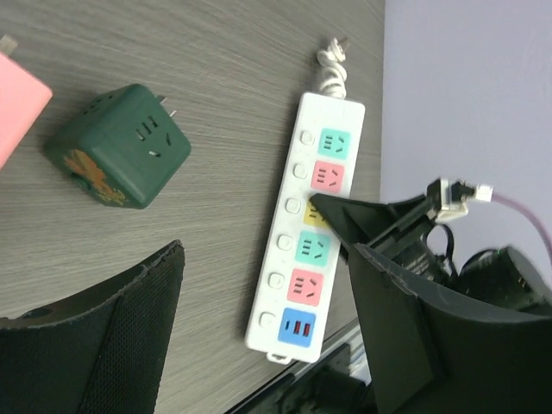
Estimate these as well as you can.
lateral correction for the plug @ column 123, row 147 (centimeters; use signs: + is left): +8.3
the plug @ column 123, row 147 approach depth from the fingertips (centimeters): 6.8
